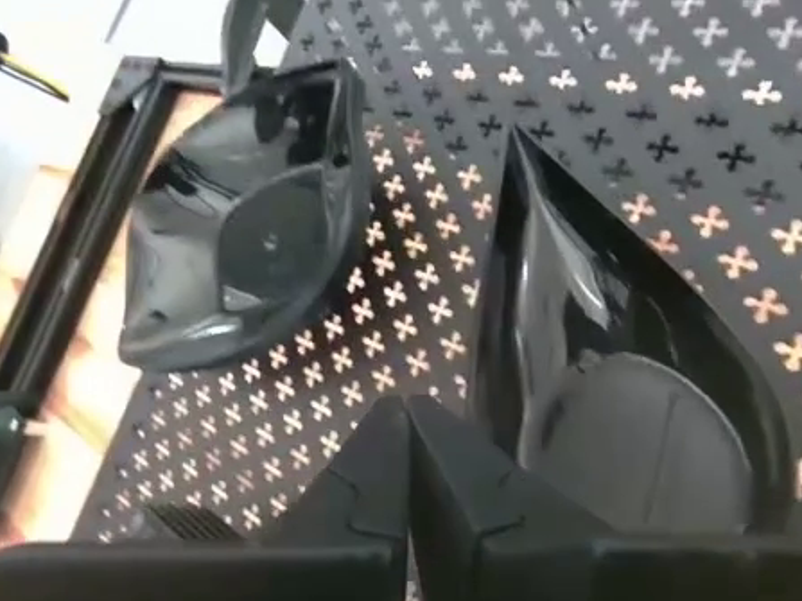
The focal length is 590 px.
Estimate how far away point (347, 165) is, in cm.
15.8
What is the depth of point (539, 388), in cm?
11.5
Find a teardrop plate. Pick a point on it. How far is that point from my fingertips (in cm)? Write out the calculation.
Where the fingertips would meet: pixel (408, 420), depth ≈ 10.9 cm
Teardrop plate: pixel (643, 406), depth ≈ 11.0 cm
Forward = object depth − fingertip depth = 11.0 − 10.9 = 0.1 cm
Right of the fingertips ≈ 4.5 cm
Down from the fingertips ≈ -0.2 cm
Distance = √(forward² + right² + down²) = √(0.1² + 4.5² + (-0.2)²) = 4.5 cm
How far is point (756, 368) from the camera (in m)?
0.111
